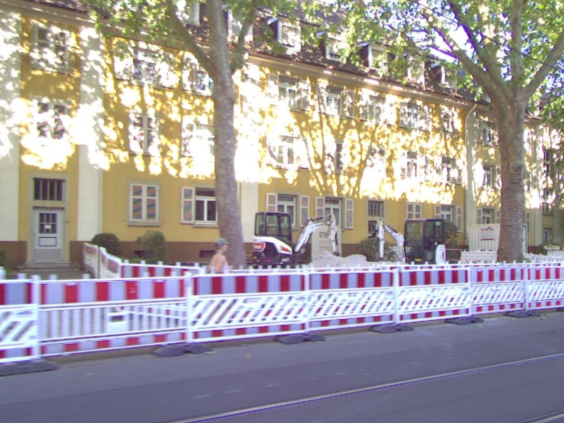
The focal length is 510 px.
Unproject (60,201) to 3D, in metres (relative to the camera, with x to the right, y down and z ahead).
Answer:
(-8.87, -0.38, 19.99)

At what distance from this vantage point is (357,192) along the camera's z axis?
2888 centimetres

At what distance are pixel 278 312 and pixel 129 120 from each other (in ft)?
48.3

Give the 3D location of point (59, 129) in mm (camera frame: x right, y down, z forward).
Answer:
(-8890, -3135, 20076)

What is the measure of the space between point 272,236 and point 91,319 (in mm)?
12391

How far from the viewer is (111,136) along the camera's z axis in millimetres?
21400

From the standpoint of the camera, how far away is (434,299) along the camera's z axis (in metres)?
12.3

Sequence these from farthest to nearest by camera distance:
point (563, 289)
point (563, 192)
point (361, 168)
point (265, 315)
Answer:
point (563, 192), point (361, 168), point (563, 289), point (265, 315)

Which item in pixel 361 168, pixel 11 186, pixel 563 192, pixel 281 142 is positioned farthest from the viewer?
pixel 563 192

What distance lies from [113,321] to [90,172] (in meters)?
15.3

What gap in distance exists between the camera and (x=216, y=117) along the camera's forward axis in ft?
38.4

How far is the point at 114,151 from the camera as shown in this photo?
21.4 m

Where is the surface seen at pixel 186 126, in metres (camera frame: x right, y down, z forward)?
(-4.38, -3.69, 23.17)

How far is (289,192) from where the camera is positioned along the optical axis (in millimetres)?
26336

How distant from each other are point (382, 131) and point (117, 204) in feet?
52.6

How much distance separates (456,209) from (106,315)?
2998cm

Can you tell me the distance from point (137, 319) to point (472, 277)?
7173 mm

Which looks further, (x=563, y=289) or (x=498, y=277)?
(x=563, y=289)

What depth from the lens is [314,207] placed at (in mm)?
27057

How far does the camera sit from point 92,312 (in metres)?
6.50

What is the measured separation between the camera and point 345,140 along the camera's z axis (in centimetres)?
2853

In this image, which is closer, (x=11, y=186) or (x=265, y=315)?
(x=265, y=315)

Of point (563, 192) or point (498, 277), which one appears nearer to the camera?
point (498, 277)
